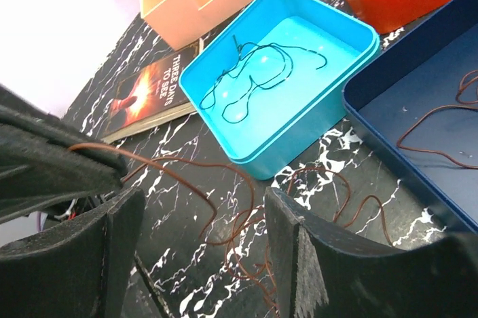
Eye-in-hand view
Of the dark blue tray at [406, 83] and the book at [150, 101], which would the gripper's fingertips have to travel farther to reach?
book

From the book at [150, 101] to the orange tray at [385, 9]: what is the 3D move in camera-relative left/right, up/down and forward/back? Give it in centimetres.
28.6 to the right, 5.5 up, 20.2 back

